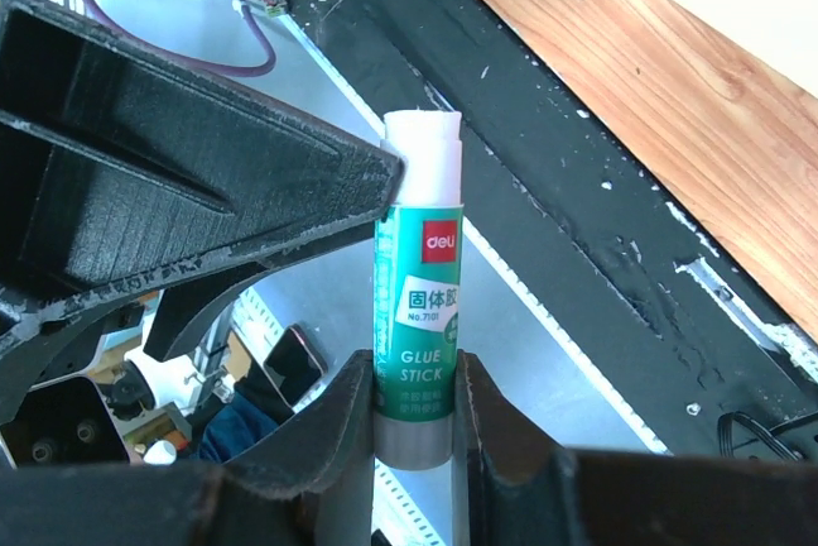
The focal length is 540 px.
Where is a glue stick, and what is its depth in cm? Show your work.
Location: (419, 231)
Edge pixels: (410, 469), (422, 112)
Apparent span = √((422 − 410)² + (469 − 112)²) = 357 px
Physical span ≈ 7.6 cm
Depth = focal length × physical span ÷ apparent span = 540 × 7.6 ÷ 357 = 11.5 cm
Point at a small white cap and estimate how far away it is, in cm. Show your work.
Location: (419, 130)
Edge pixels: (422, 111), (422, 206)
Apparent span = 206 − 111 = 95 px
Physical span ≈ 1.9 cm
Depth = focal length × physical span ÷ apparent span = 540 × 1.9 ÷ 95 = 10.8 cm
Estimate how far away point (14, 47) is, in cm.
10.3
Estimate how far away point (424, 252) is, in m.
0.11
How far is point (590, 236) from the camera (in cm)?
33.9
